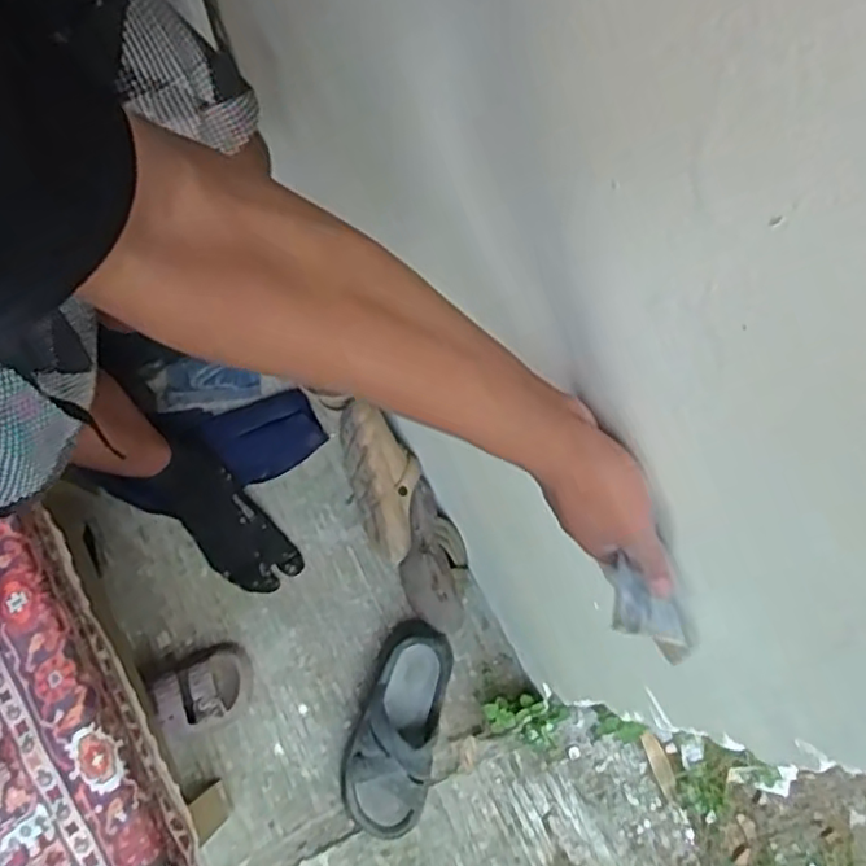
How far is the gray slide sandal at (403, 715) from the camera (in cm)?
98.9
